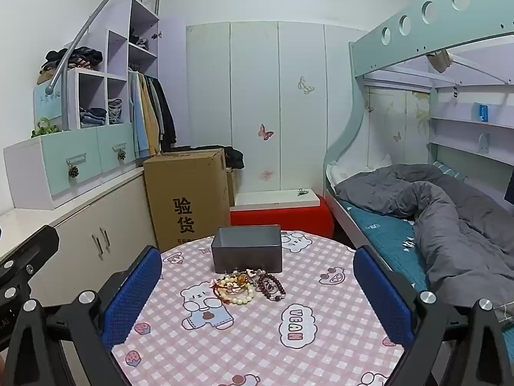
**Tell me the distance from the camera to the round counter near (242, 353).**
approx. 277 millimeters

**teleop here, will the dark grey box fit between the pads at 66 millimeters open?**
no

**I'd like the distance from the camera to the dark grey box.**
approx. 457 millimeters

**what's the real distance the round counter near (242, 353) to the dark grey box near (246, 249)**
approx. 213 millimeters

